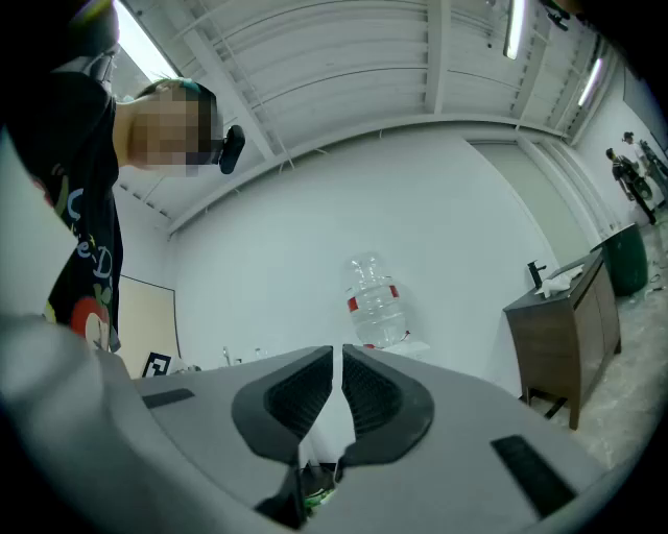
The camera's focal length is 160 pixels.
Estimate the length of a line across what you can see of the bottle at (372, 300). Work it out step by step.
Real size ~ 23.0 cm
Endpoints: (349, 308), (398, 293)
Size in pixels = sqrt((398 - 349)**2 + (308 - 293)**2) = 51 px
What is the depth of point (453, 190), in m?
1.044
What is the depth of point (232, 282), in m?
1.196
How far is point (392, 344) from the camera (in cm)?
60.6
